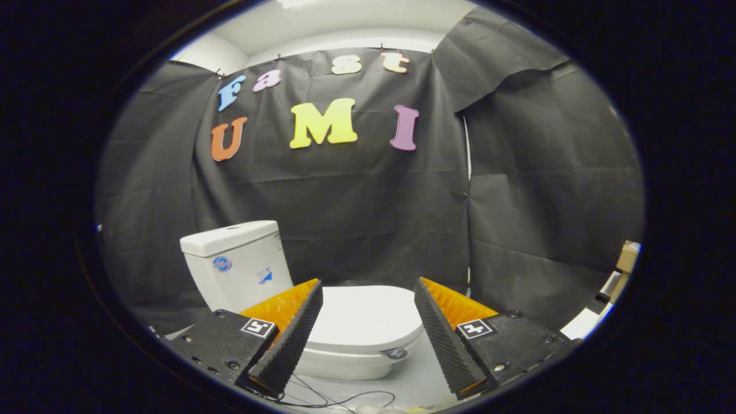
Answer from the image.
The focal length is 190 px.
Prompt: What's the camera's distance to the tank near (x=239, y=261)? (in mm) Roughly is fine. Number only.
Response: 369

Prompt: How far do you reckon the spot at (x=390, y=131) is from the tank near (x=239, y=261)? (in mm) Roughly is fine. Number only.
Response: 993

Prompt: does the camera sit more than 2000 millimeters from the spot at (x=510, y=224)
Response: No.

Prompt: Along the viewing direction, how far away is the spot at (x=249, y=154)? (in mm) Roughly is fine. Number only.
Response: 880

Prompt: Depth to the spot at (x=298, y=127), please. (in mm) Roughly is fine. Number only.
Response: 899

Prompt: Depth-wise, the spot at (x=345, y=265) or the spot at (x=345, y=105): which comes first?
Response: spot at (x=345, y=105)

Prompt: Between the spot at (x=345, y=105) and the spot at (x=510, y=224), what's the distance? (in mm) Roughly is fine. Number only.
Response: 1107

